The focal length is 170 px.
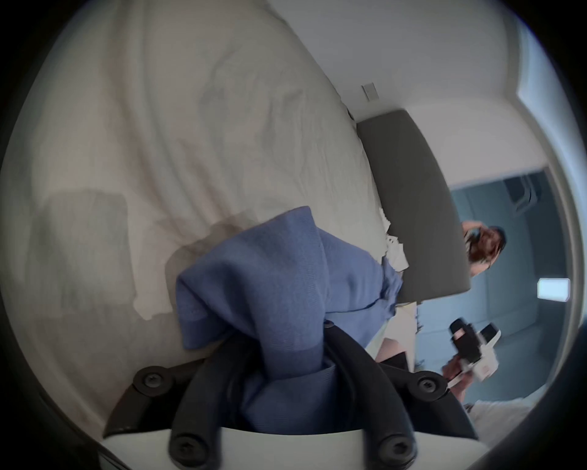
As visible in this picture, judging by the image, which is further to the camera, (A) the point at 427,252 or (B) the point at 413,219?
(B) the point at 413,219

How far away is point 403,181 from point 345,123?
593 millimetres

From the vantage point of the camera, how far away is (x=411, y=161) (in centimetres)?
96.1

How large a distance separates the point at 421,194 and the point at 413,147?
0.385 metres

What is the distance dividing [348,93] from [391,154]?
23.29 inches

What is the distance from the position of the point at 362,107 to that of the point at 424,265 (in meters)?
1.306

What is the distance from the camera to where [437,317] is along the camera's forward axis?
288.6 centimetres

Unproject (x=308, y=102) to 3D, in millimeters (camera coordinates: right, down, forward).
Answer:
(30, -265, 283)

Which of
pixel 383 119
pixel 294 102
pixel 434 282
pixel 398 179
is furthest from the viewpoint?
pixel 383 119

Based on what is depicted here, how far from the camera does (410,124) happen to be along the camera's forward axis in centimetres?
98.5

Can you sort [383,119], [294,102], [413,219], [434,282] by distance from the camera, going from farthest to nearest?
[383,119] → [413,219] → [434,282] → [294,102]

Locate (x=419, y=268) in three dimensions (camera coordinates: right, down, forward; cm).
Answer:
(73.4, 19.3, 83.7)

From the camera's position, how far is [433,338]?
279.8 centimetres

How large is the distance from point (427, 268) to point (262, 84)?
110.5 cm

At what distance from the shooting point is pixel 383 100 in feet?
3.406

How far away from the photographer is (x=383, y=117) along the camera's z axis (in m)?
1.134

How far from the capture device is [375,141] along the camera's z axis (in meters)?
1.150

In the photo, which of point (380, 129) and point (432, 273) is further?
point (380, 129)

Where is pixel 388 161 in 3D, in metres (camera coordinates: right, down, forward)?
(0.682, -0.530, 1.067)

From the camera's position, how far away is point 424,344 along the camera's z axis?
288.3 centimetres

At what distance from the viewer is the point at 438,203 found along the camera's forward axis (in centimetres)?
81.9

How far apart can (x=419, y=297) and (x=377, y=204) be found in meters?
0.598

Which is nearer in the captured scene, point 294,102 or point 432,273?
point 294,102
